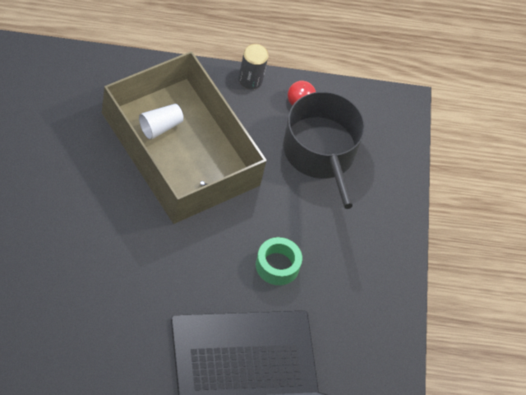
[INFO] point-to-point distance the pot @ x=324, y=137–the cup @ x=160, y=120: 0.44 m
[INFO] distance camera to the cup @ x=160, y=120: 4.75 m
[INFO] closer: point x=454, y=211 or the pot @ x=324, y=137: The pot @ x=324, y=137
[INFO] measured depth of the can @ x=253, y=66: 4.83 m
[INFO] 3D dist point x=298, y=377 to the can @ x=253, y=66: 0.87 m
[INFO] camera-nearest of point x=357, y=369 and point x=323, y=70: Point x=357, y=369
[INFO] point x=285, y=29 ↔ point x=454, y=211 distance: 0.82 m
